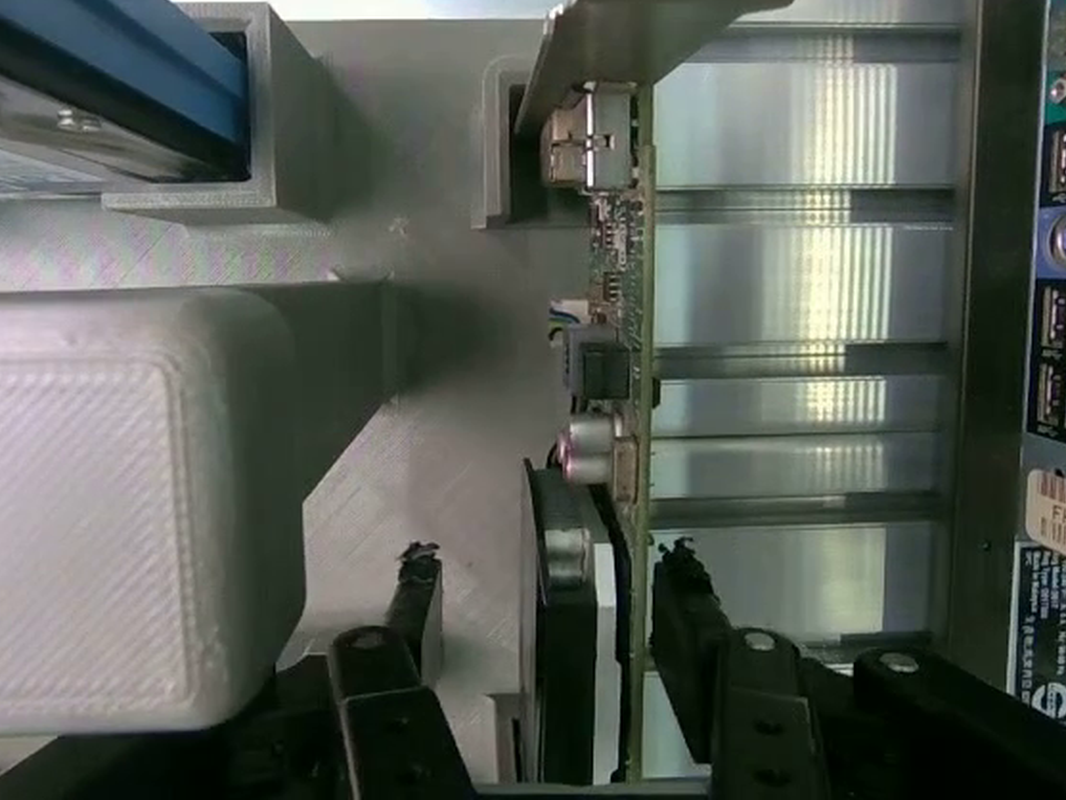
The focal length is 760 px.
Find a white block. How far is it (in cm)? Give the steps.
Location: (106, 540)
Edge pixels: (96, 294), (108, 731)
Span in pixels = sqrt((108 - 96)**2 + (731 - 294)**2) = 437 px
True span ~ 2.8 cm
Distance = focal length * true span / span in pixels = 760 * 2.8 / 437 = 4.9 cm
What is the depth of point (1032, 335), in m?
0.177
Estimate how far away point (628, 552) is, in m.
0.115
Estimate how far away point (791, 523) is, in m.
0.199
